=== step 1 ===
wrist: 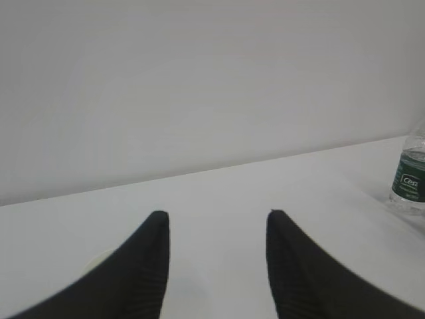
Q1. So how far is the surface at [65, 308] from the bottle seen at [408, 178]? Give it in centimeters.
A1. 50.9 cm

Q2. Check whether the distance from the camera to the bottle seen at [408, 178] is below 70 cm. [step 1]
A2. yep

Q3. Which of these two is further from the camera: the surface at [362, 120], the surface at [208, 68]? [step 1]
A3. the surface at [362, 120]

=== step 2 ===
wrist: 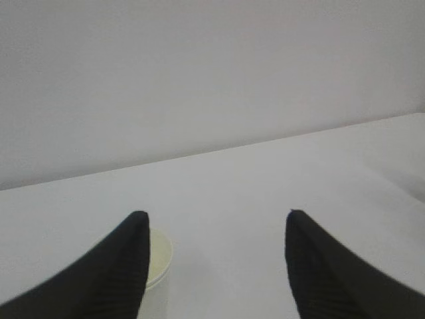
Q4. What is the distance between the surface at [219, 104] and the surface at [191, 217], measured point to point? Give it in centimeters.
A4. 24.2 cm

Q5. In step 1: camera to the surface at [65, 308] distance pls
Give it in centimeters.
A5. 6.3 cm

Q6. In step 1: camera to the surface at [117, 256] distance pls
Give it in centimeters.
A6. 8.6 cm

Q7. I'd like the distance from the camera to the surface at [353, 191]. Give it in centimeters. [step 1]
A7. 56.6 cm

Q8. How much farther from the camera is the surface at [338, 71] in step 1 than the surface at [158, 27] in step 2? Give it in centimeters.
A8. 17.7 cm

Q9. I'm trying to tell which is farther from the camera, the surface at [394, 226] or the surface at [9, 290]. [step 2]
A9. the surface at [394, 226]

